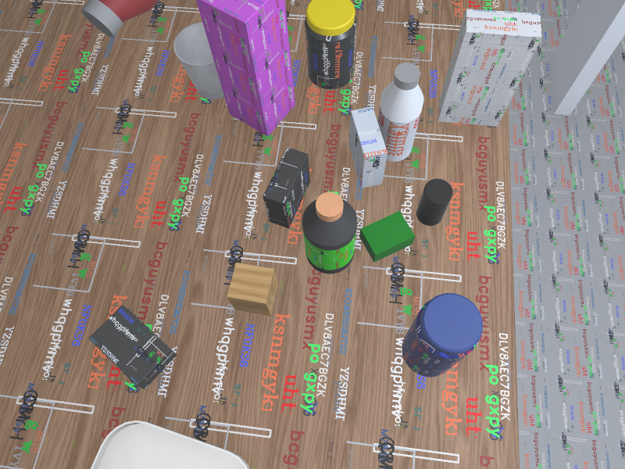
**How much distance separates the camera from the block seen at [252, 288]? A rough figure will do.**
0.61 meters

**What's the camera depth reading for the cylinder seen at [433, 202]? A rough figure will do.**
0.63 meters

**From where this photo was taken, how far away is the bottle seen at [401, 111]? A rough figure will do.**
0.63 meters

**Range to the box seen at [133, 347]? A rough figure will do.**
0.61 meters

